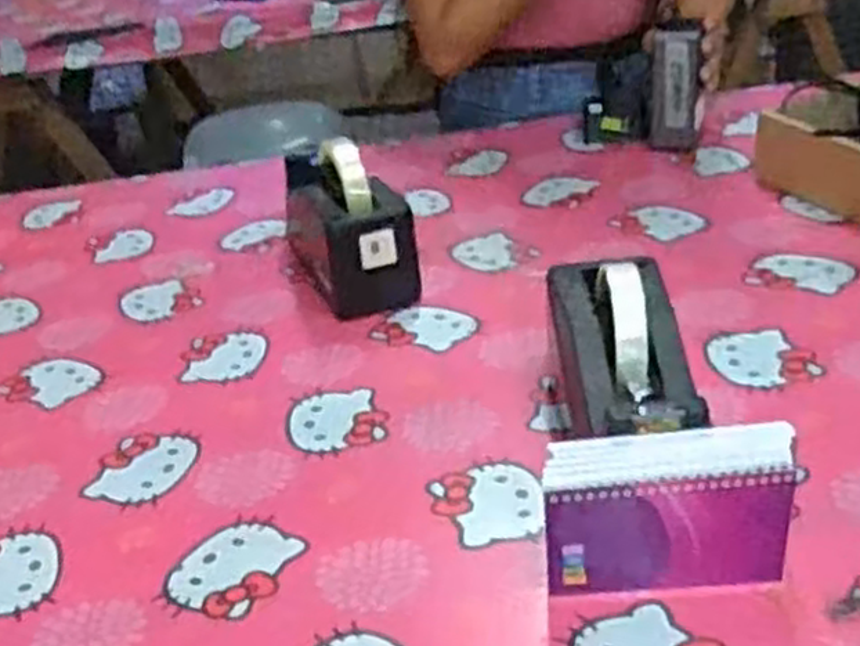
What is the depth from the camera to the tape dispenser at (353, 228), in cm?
91.5
